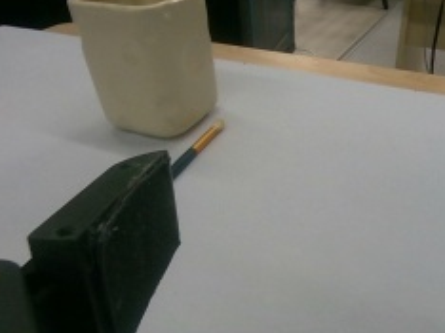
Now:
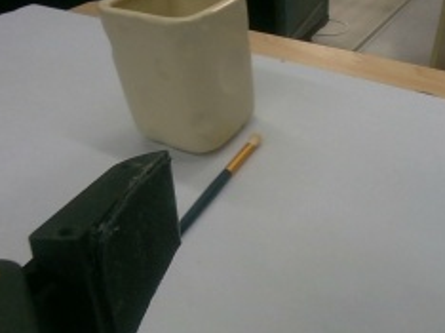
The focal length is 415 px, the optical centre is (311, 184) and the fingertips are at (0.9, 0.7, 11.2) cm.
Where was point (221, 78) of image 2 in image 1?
[184, 64]
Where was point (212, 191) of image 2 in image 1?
[178, 167]
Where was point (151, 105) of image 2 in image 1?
[119, 92]
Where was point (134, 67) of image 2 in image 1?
[102, 56]
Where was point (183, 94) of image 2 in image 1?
[149, 77]
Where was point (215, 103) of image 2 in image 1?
[179, 86]
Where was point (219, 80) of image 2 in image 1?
[182, 65]
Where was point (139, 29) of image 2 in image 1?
[106, 17]
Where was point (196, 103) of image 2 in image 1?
[161, 87]
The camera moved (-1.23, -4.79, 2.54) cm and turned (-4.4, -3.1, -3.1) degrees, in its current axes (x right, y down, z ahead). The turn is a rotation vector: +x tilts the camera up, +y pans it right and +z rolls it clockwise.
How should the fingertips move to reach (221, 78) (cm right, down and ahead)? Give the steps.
Same point in image 1: (184, 64)
Lens distortion: small
Without the rotation = (184, 64) rotated by (4.4, 3.1, 3.1) degrees = (213, 24)
Disparity in y = 24 - 78 = -54 px
Pixels from centre = 24 - 184 = -160 px
Depth = (focal length × move down - pixels from centre × move ahead) / disparity = (415 × (-4.79) - (-160) × 2.54) / (-54) = (-1987.85 - (-406.4)) / (-54) = -1581.45 / (-54) = 29.3 cm
Right of the camera = (x - centre x) × depth / focal length = (221 - 311) × 29.3 / 415 = -6.4 cm
Down from the camera = (y - centre y) × depth / focal length = (78 - 184) × 29.3 / 415 = -7.5 cm
From the fingertips = (right, down, depth) - fingertips = (-6.4, -7.5, 29.3) - (0.9, 0.7, 11.2) = (-7.3, -8.2, 18.1) cm
If I closed now, would that point be between the fingertips? no
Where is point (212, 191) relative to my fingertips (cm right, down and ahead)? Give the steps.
Same point in image 1: (178, 167)
Lens distortion: small
Without the rotation = (178, 167) rotated by (4.4, 3.1, 3.1) degrees = (204, 129)
Disparity in y = 129 - 191 = -62 px
Pixels from centre = 129 - 184 = -55 px
Depth = (focal length × move down - pixels from centre × move ahead) / disparity = (415 × (-4.79) - (-55) × 2.54) / (-62) = (-1987.85 - (-139.7)) / (-62) = -1848.15 / (-62) = 29.8 cm
Right of the camera = (x - centre x) × depth / focal length = (212 - 311) × 29.8 / 415 = -7.1 cm
Down from the camera = (y - centre y) × depth / focal length = (191 - 184) × 29.8 / 415 = 0.5 cm
From the fingertips = (right, down, depth) - fingertips = (-7.1, 0.5, 29.8) - (0.9, 0.7, 11.2) = (-8.0, -0.2, 18.6) cm
If I closed now, would that point be between the fingertips? no
